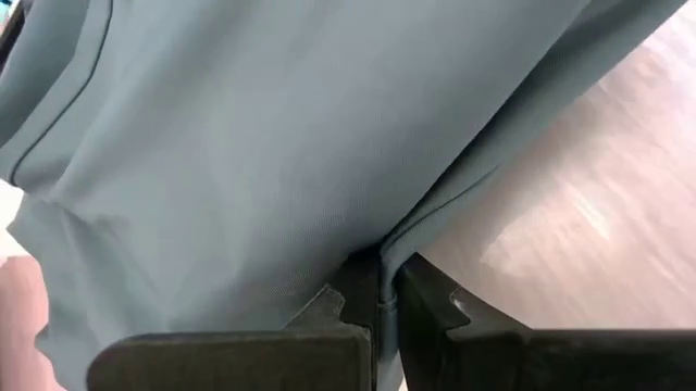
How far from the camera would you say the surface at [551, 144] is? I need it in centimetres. Somewhere near 11.7 cm.
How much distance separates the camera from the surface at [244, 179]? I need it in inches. Maybe 4.9 in.
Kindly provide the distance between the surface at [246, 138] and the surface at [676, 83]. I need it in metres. About 0.137 m apart.
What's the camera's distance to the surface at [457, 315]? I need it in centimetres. Depth: 6.2 cm.
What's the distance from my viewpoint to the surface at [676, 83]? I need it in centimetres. Somewhere near 10.3 cm.
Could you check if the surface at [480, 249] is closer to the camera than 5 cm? no
